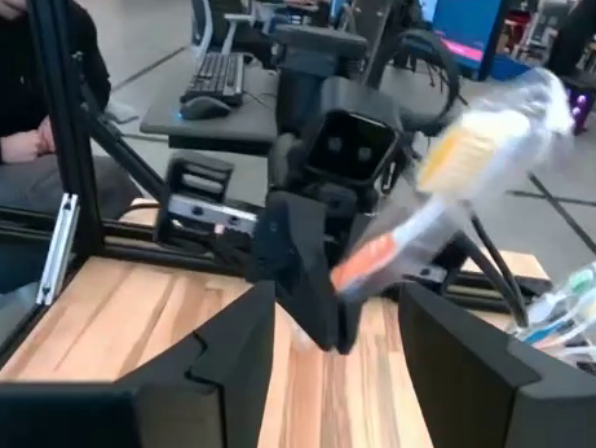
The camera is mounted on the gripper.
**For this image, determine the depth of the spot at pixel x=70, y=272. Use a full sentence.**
The spot at pixel x=70, y=272 appears at a camera distance of 60.5cm.

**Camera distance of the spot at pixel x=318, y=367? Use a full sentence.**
In this image, the depth of the spot at pixel x=318, y=367 is roughly 52.3cm.

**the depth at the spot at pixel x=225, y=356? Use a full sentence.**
The photo places the spot at pixel x=225, y=356 at a depth of 6.6cm.

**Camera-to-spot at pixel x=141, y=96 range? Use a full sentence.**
The depth of the spot at pixel x=141, y=96 is 344.9cm.

